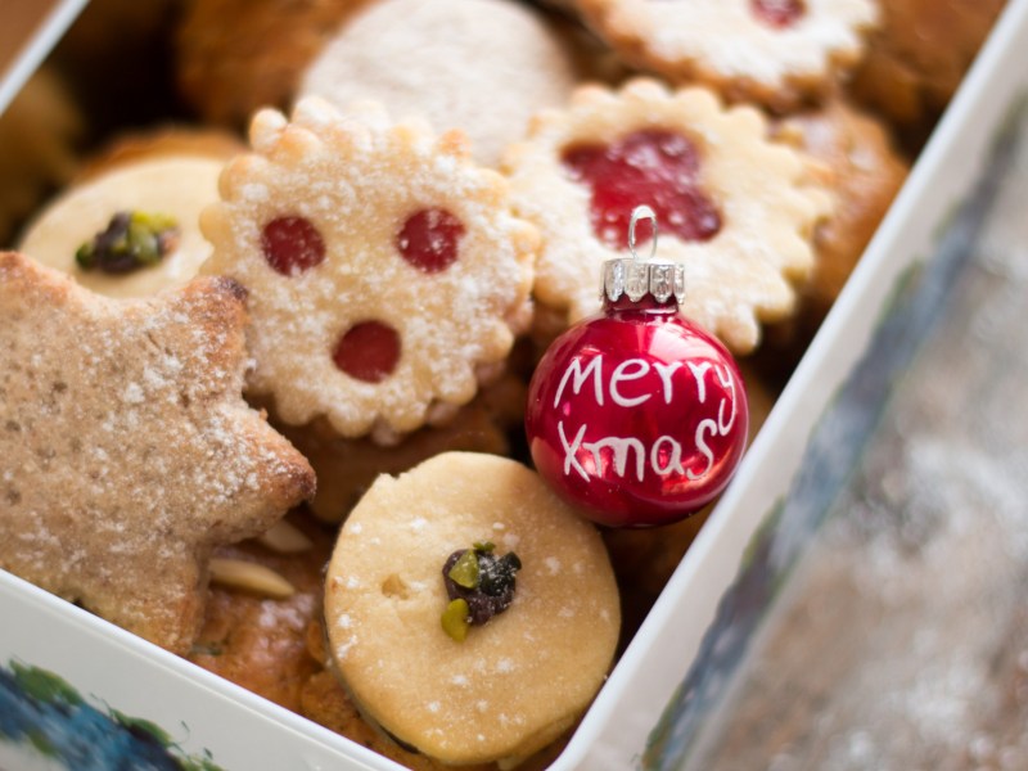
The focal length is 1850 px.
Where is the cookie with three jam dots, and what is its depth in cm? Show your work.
Location: (368, 267)
Edge pixels: (270, 111), (455, 404)
Apparent span = √((455 − 270)² + (404 − 111)²) = 347 px
True span ≈ 5.0 cm
Distance = focal length × true span ÷ apparent span = 1850 × 5.0 ÷ 347 = 26.7 cm
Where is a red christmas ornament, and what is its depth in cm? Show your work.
Location: (636, 402)
Edge pixels: (634, 526), (644, 207)
Apparent span = √((644 − 634)² + (526 − 207)²) = 319 px
True span ≈ 4.2 cm
Distance = focal length × true span ÷ apparent span = 1850 × 4.2 ÷ 319 = 24.4 cm
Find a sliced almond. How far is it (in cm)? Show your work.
Location: (249, 577)
Edge pixels: (211, 566), (294, 591)
Apparent span = √((294 − 211)² + (591 − 566)²) = 87 px
True span ≈ 1.3 cm
Distance = focal length × true span ÷ apparent span = 1850 × 1.3 ÷ 87 = 27.6 cm
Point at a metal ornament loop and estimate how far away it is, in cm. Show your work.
Location: (641, 270)
Edge pixels: (632, 210), (645, 294)
Apparent span = √((645 − 632)² + (294 − 210)²) = 85 px
True span ≈ 1.2 cm
Distance = focal length × true span ÷ apparent span = 1850 × 1.2 ÷ 85 = 26.1 cm
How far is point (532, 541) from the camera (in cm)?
25.7
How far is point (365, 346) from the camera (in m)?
0.270
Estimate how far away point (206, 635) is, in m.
0.265
